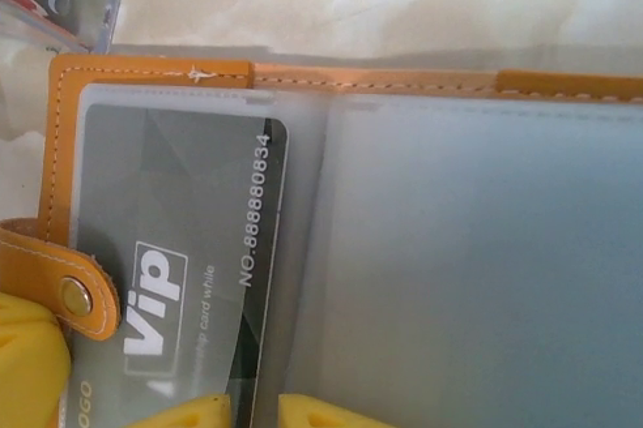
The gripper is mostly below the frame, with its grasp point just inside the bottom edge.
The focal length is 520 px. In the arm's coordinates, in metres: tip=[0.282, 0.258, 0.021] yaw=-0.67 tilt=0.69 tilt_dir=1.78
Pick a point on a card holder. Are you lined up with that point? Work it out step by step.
Card holder: at (463, 176)
Spot straight below the gripper: (275, 405)
Gap right in the image: about 0.033 m
Gap up in the image: about 0.043 m
Image right, in the arm's axes = (cos(yaw), sin(yaw)) = (cos(-0.67), sin(-0.67)) = (0.784, -0.621)
Image up, in the arm's axes = (-sin(yaw), cos(yaw)) = (0.621, 0.784)
Move = gap right * image right + gap up * image up = 0.033 * (0.784, -0.621) + 0.043 * (0.621, 0.784) = (0.053, 0.013) m
New position = tip + move = (0.282, 0.258) + (0.053, 0.013) = (0.335, 0.271) m
Distance to move = sqrt(0.053^2 + 0.013^2) = 0.055 m
Lined up (within 0.02 m)? 0.055 >= 0.02, so no
